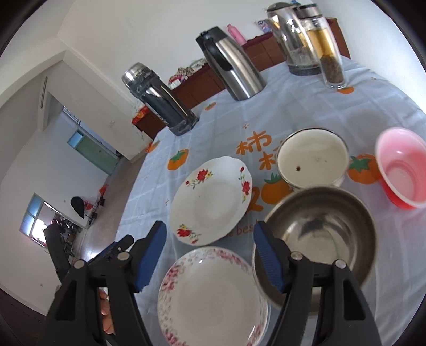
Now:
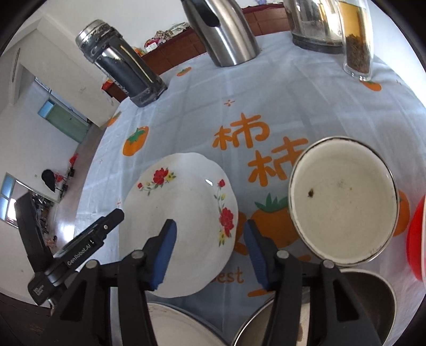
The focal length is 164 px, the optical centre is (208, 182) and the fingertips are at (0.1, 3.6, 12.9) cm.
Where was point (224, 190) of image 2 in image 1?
[244, 172]
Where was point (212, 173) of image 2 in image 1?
[236, 165]
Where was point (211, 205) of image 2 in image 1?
[237, 184]
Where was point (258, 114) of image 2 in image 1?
[264, 130]
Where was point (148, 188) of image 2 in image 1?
[193, 184]
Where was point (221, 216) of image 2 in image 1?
[243, 187]
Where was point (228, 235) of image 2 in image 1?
[247, 194]
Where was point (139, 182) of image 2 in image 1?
[186, 180]
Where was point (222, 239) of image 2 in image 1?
[244, 199]
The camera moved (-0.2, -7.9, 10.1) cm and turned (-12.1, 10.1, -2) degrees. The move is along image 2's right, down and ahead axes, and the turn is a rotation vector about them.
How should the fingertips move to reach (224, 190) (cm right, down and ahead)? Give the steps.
Same point in image 1: (244, 172)
Lens distortion: small
Corrected for the turn = (244, 172) rotated by (12.1, -10.1, 2) degrees = (216, 138)
Parallax in y = 138 - 190 = -52 px
Pixels from centre = 138 - 182 = -44 px
Depth = (focal length · move down - pixels from centre · move ahead) / parallax = (164 · (-7.9) - (-44) · 10.1) / (-52) = (-1295.6 - (-444.4)) / (-52) = -851.2 / (-52) = 16.4 cm
Right of the camera = (x - centre x) · depth / focal length = (224 - 208) · 16.4 / 164 = 1.6 cm
Down from the camera = (y - centre y) · depth / focal length = (190 - 182) · 16.4 / 164 = 0.8 cm
Offset = (right, down, depth) - fingertips = (1.6, 0.8, 16.4) - (0.1, 3.6, 12.9) = (1.5, -2.8, 3.5) cm
Between the fingers? no
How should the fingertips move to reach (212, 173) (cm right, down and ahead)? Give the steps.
Same point in image 1: (236, 165)
Lens distortion: small
Corrected for the turn = (236, 165) rotated by (12.1, -10.1, 2) degrees = (209, 130)
Parallax in y = 130 - 173 = -43 px
Pixels from centre = 130 - 182 = -52 px
Depth = (focal length · move down - pixels from centre · move ahead) / parallax = (164 · (-7.9) - (-52) · 10.1) / (-43) = (-1295.6 - (-525.2)) / (-43) = -770.4 / (-43) = 17.9 cm
Right of the camera = (x - centre x) · depth / focal length = (212 - 208) · 17.9 / 164 = 0.4 cm
Down from the camera = (y - centre y) · depth / focal length = (173 - 182) · 17.9 / 164 = -1.0 cm
Offset = (right, down, depth) - fingertips = (0.4, -1.0, 17.9) - (0.1, 3.6, 12.9) = (0.3, -4.6, 5.0) cm
Between the fingers? no
